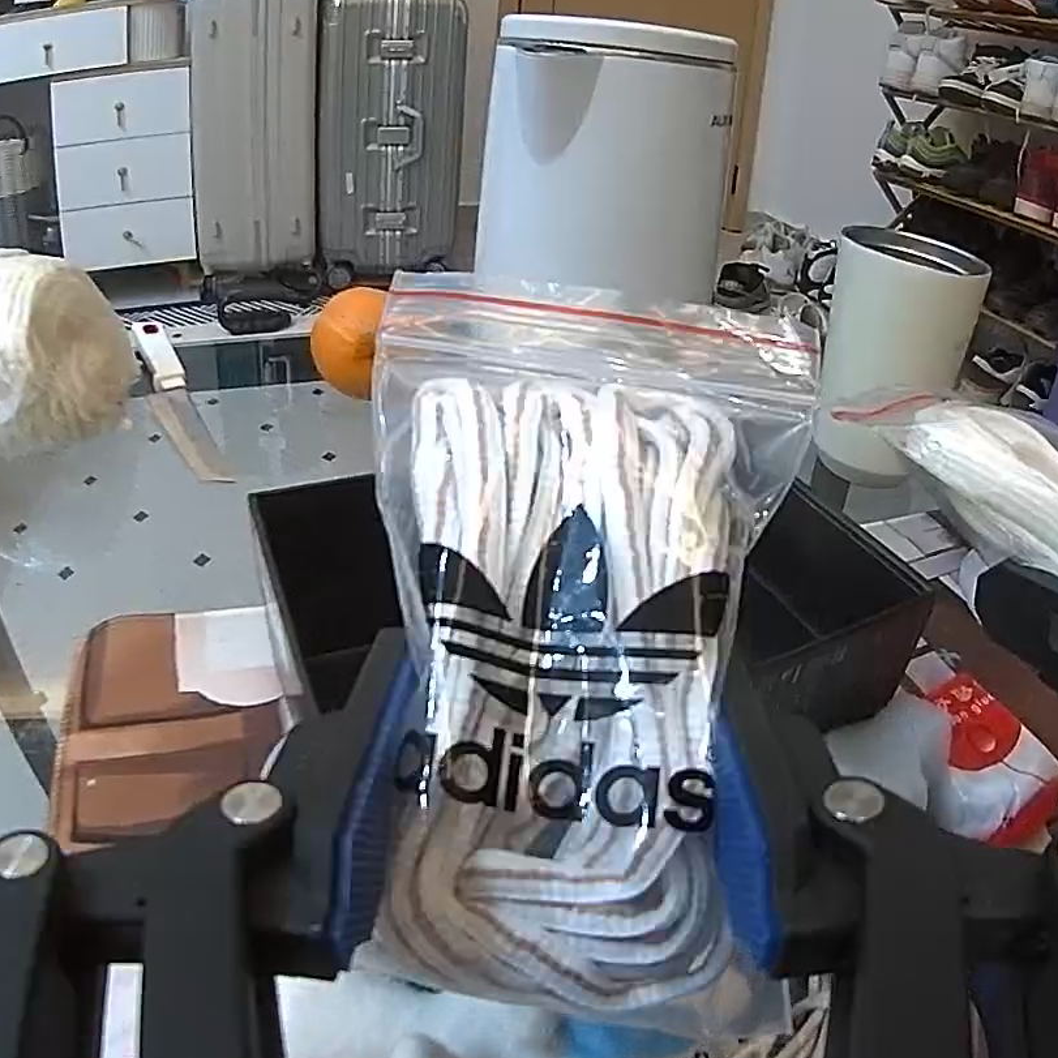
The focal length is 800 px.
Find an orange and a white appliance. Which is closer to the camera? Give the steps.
Orange: at (347, 325), depth ≈ 42.9 cm
White appliance: at (608, 119), depth ≈ 37.1 cm
Comparison: 37.1 < 42.9
Closer to the camera: white appliance
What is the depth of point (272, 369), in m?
0.489
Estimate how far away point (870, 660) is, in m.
0.212
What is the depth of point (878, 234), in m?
0.416
